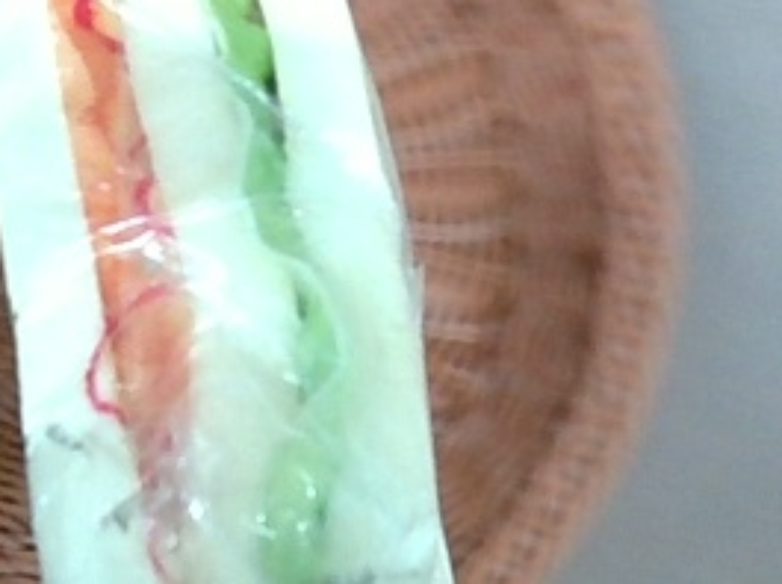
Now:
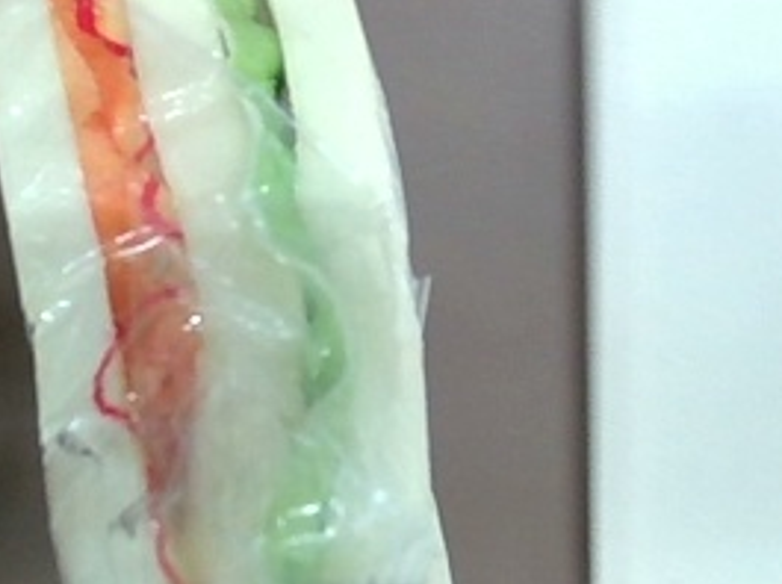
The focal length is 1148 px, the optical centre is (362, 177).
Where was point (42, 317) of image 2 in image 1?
moved
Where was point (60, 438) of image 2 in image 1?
moved
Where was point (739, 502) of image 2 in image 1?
out of view
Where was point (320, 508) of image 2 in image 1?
moved
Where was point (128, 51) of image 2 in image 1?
moved
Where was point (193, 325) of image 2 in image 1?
moved
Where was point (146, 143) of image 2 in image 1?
moved
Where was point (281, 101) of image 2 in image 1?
moved
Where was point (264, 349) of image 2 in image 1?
moved
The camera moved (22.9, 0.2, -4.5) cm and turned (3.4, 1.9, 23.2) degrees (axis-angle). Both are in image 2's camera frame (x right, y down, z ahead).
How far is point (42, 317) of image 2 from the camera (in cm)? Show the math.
Match in image 1: it moved, so can't triangulate
Depth ≈ 11.5 cm
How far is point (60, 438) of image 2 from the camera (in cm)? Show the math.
Match in image 1: it moved, so can't triangulate
Depth ≈ 11.2 cm
